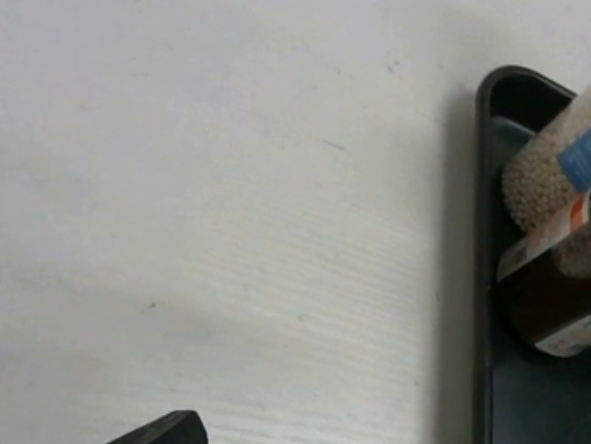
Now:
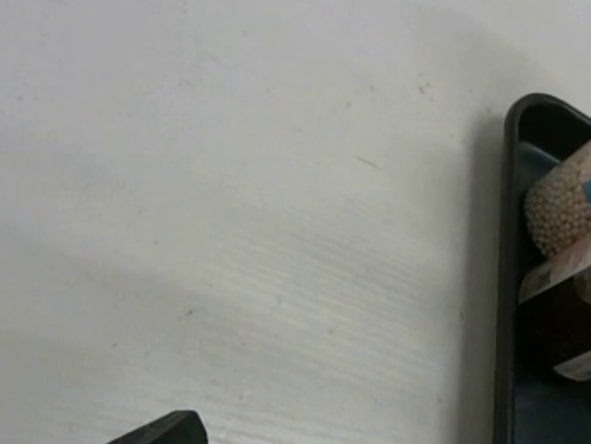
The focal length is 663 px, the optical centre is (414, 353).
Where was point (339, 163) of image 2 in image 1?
[304, 147]
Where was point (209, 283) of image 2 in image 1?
[171, 275]
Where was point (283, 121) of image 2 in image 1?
[244, 107]
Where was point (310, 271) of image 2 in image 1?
[277, 258]
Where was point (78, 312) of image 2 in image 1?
[35, 310]
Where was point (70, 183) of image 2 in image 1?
[22, 181]
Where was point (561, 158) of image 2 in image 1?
[536, 130]
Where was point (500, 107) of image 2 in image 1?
[472, 82]
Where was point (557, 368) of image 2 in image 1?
[539, 345]
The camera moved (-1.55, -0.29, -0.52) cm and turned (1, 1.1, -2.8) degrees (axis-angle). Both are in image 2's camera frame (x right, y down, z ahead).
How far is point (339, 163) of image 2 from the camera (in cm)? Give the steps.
Match in image 1: (304, 147)
Lens distortion: small
With the camera's turn undone = (304, 147) rotated by (-1, -1.1, 2.8) degrees = (301, 154)
Shift in x = 301 - 339 = -38 px
Pixels from centre = 301 - 414 = -113 px
Depth = (focal length * move right - pixels from centre * move ahead) / shift = (663 * (-1.55) - (-113) * (-0.52)) / (-38) = (-1027.65 - 58.76) / (-38) = -1086.41 / (-38) = 28.6 cm
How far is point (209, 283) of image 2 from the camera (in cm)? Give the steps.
Match in image 1: (171, 275)
Lens distortion: small
With the camera's turn undone = (171, 275) rotated by (-1, -1.1, 2.8) degrees = (161, 274)
Shift in x = 161 - 209 = -48 px
Pixels from centre = 161 - 414 = -253 px
Depth = (focal length * move right - pixels from centre * move ahead) / shift = (663 * (-1.55) - (-253) * (-0.52)) / (-48) = (-1027.65 - 131.56) / (-48) = -1159.21 / (-48) = 24.2 cm
